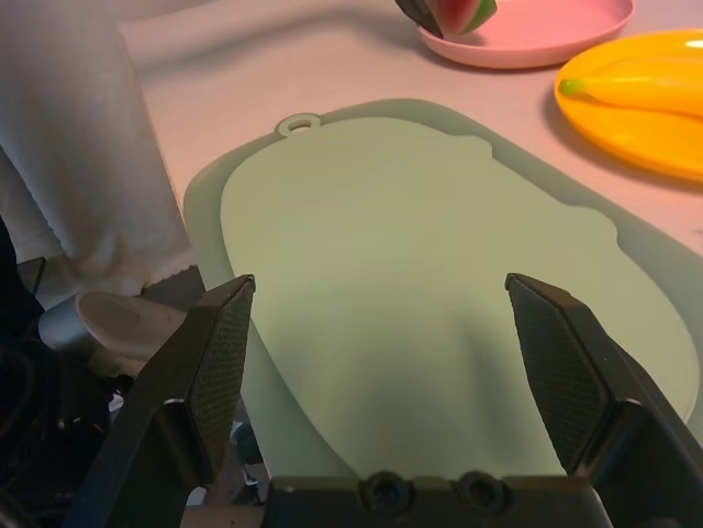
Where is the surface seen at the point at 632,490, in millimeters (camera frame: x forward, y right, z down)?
(77, 51, 41)

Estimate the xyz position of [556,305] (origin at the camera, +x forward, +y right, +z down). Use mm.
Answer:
(103, 50, 10)

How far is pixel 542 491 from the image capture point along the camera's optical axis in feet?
0.204

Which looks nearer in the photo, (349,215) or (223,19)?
(349,215)

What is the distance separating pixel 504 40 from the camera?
0.411m

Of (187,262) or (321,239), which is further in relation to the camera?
(187,262)

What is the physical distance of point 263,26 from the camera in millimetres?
538

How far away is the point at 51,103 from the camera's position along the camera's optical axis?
88.3cm

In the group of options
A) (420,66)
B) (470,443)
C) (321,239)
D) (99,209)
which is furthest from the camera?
(99,209)

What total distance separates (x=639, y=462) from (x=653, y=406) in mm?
10

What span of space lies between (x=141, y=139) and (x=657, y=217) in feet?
3.453

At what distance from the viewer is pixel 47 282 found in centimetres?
101.1

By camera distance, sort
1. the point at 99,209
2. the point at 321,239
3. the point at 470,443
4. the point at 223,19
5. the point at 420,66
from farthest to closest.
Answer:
the point at 99,209
the point at 223,19
the point at 420,66
the point at 321,239
the point at 470,443

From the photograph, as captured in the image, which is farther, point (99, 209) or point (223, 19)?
point (99, 209)

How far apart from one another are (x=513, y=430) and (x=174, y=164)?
0.295 m

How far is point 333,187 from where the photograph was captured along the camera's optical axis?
0.934 feet

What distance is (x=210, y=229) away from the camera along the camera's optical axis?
0.269 m

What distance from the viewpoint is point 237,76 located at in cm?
43.9

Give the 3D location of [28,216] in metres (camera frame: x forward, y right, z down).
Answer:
(0.984, -0.729, -0.109)

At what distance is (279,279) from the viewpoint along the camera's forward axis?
0.781 ft

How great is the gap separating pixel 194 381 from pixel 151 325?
0.521m

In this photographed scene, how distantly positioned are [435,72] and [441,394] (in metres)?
0.315

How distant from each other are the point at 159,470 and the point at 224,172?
10.41 inches
